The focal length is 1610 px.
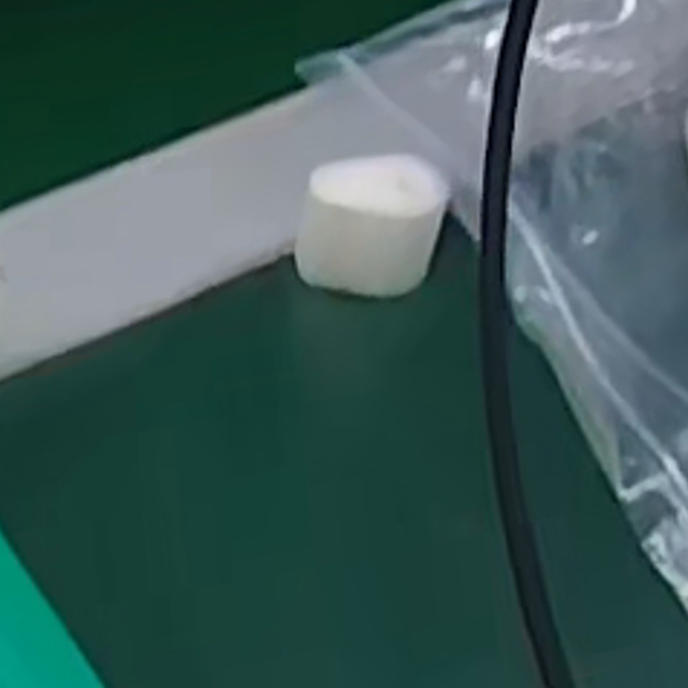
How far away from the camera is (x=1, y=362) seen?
41.4cm

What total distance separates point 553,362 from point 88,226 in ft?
0.430

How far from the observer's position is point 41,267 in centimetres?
43.3

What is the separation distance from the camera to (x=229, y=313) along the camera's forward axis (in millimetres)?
432

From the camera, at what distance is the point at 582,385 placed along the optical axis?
407mm

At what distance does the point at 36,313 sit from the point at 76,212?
0.113 ft

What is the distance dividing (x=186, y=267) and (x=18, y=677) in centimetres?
13.1

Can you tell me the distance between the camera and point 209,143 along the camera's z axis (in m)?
0.453

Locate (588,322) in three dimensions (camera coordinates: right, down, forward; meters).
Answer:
(0.061, -0.005, 0.417)

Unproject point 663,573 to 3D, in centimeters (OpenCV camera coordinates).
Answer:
(7.8, 5.7, 40.4)

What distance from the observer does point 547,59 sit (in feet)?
1.543

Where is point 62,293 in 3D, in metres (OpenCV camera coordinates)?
(-0.075, -0.014, 0.429)

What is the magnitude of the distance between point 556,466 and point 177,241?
119 mm

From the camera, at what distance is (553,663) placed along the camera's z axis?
311mm

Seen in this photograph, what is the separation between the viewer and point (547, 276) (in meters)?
0.420

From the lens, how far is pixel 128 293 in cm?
43.0
